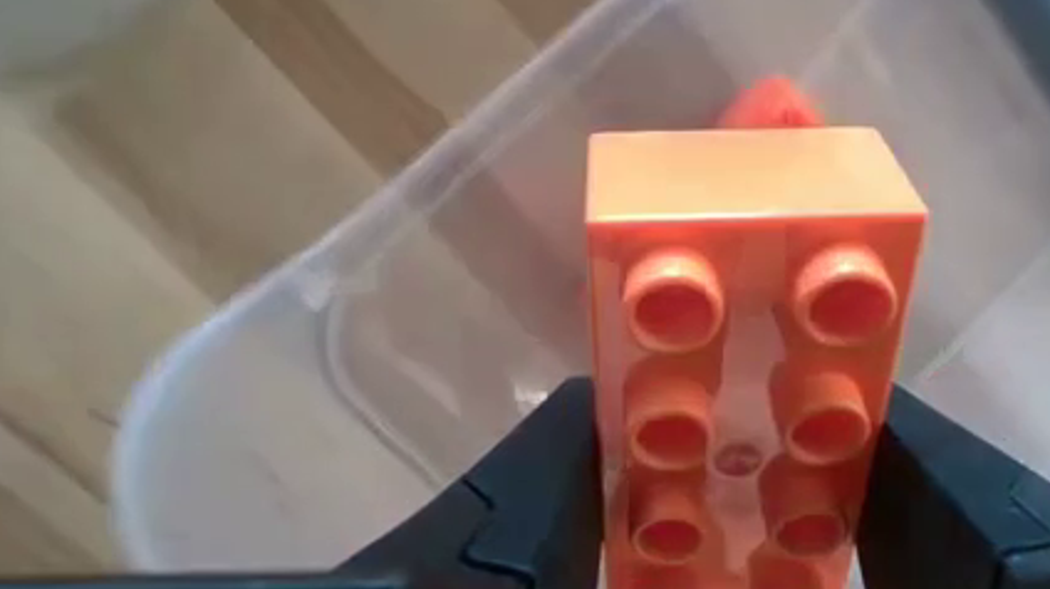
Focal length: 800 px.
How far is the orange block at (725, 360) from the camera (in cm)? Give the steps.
Actual size ≈ 3.0 cm
Edge pixels: (595, 366), (894, 354)
Size in pixels = √((894 − 595)² + (366 − 354)²) = 299 px
Distance from the camera = focal length × actual size ÷ size in pixels = 800 × 3.0 ÷ 299 = 8.0 cm
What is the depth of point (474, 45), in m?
0.18
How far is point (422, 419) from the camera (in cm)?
18.4
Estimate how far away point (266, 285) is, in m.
0.17
